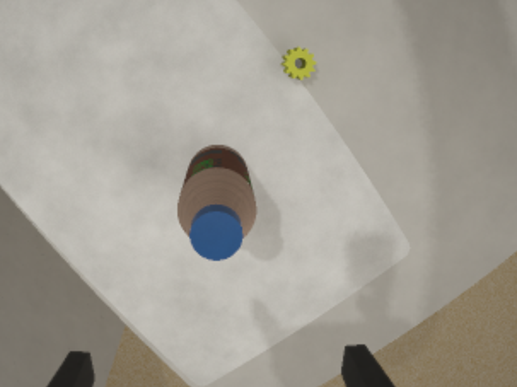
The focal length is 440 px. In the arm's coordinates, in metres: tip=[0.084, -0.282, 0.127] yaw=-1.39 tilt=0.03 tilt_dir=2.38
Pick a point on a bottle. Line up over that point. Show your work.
Bottle: pixel (217, 196)
Where the gripper would land: (219, 232)
Error right in the image ≈ -0.001 m
Error up in the image ≈ 0.013 m
Image right, in the arm's axes = (cos(yaw), sin(yaw)) = (cos(-1.39), sin(-1.39)) = (0.180, -0.984)
Image up, in the arm's axes = (-sin(yaw), cos(yaw)) = (0.984, 0.180)
Move = error right × image right + error up × image up = -0.001 × (0.180, -0.984) + 0.013 × (0.984, 0.180) = (0.013, 0.003) m
New position = tip + move = (0.084, -0.282) + (0.013, 0.003) = (0.097, -0.279) m
Distance to move = √(0.013² + 0.003²) = 0.013 m
Lined up already (within 0.02 m)? 0.013 < 0.02, so yes
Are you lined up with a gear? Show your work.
Gear: pixel (290, 63)
Where the gripper would land: (219, 232)
Error right in the image ≈ 0.058 m
Error up in the image ≈ 0.092 m
Image right, in the arm's axes = (cos(yaw), sin(yaw)) = (cos(-1.39), sin(-1.39)) = (0.180, -0.984)
Image up, in the arm's axes = (-sin(yaw), cos(yaw)) = (0.984, 0.180)
Move = error right × image right + error up × image up = 0.058 × (0.180, -0.984) + 0.092 × (0.984, 0.180) = (0.101, -0.041) m
New position = tip + move = (0.084, -0.282) + (0.101, -0.041) = (0.185, -0.323) m
Distance to move = √(0.101² + (-0.041)²) = 0.109 m
Lined up (within 0.02 m)? 0.109 ≥ 0.02, so no
